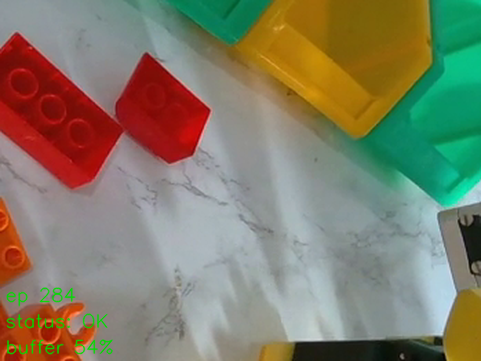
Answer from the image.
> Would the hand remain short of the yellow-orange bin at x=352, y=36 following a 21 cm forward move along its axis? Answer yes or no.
yes
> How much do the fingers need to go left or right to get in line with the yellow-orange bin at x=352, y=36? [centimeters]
right: 13.0 cm
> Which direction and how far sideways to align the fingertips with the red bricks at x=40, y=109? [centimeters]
left: 5.6 cm
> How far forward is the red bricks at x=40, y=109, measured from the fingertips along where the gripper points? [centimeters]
13.2 cm
